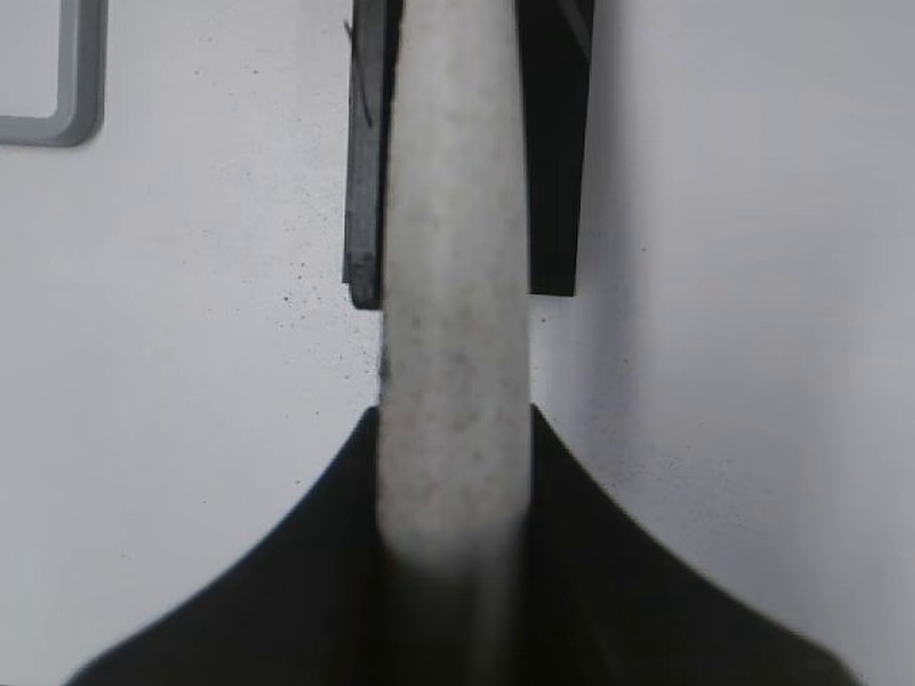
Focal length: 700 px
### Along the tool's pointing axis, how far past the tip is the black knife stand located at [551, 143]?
13 centimeters

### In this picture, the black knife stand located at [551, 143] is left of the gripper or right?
right

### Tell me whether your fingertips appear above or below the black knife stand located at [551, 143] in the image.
below

